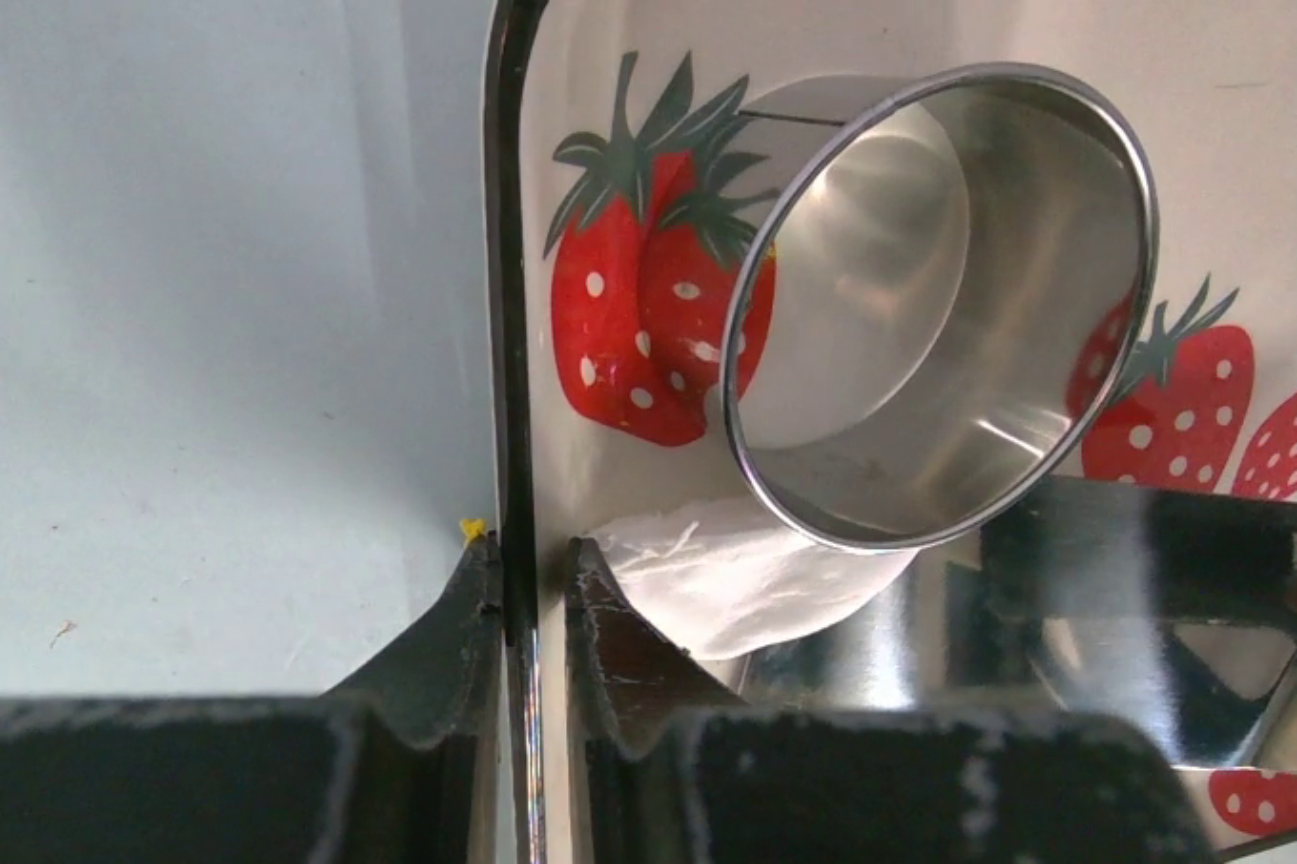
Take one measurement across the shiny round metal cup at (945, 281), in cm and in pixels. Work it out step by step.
Physical size ≈ 7.7 cm
Edge pixels: (861, 550), (1013, 66)
Apparent size = sqrt((1013 - 861)^2 + (550 - 66)^2) = 507 px
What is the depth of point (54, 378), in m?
0.121
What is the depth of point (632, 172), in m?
0.126
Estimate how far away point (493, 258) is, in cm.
13.0
